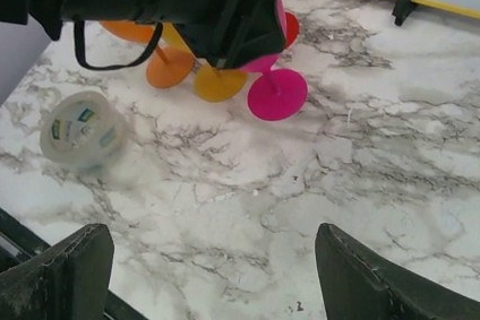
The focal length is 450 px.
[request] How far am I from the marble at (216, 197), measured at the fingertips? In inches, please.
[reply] 14.2 inches
